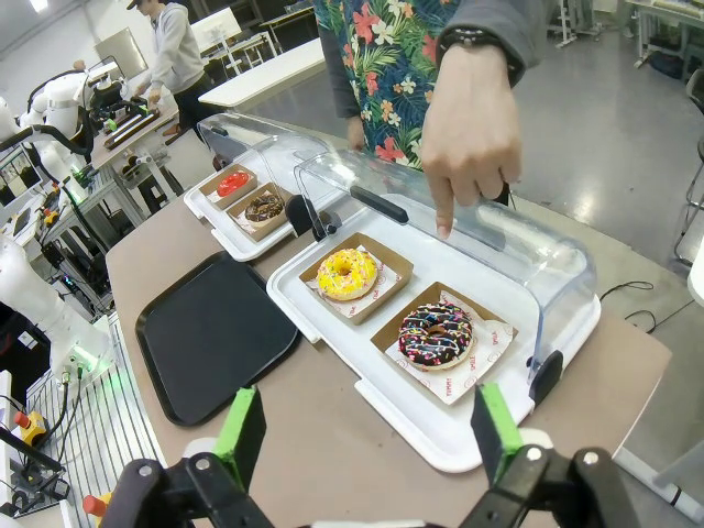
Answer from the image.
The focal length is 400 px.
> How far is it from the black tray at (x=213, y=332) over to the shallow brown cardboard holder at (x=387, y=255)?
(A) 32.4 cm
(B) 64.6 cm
(A) 32.4 cm
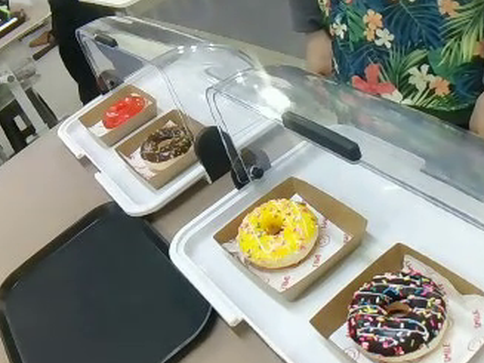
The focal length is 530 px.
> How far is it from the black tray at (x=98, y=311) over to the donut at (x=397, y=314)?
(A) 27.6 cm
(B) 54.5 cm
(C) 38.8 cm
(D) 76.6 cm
(C) 38.8 cm
